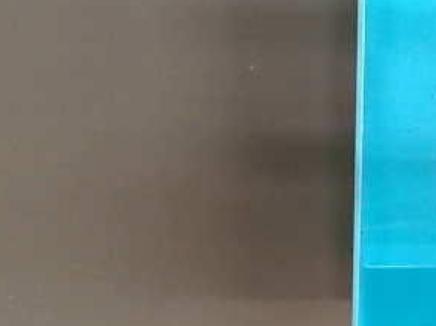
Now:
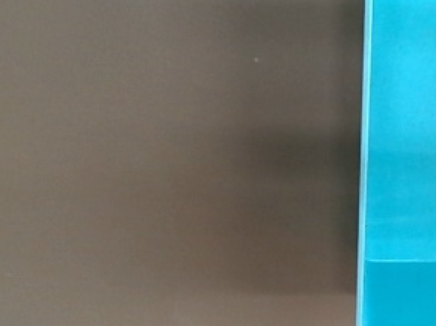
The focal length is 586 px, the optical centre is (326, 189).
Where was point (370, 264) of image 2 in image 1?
[366, 270]
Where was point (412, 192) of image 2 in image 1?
[408, 198]
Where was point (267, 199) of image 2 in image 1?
[264, 206]
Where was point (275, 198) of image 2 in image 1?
[271, 205]
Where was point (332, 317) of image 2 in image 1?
[329, 323]
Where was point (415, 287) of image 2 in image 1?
[411, 293]
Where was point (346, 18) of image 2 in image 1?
[340, 26]
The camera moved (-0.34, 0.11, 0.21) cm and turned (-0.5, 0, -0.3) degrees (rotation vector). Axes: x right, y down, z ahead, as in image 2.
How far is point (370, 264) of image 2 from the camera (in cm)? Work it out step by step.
Match in image 1: (366, 270)
Lens distortion: small
With the camera's turn undone = (366, 270) rotated by (0.5, 0, 0.3) degrees = (366, 265)
Disparity in x = 366 - 370 = -4 px, too small to triangulate
Estimated depth: about 55.1 cm
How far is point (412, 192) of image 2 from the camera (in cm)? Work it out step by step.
Match in image 1: (408, 198)
Lens distortion: small
With the camera's turn undone = (408, 198) rotated by (0.5, 0, 0.3) degrees = (408, 193)
Disparity in x = 408 - 412 = -4 px, too small to triangulate
Estimated depth: about 52.1 cm
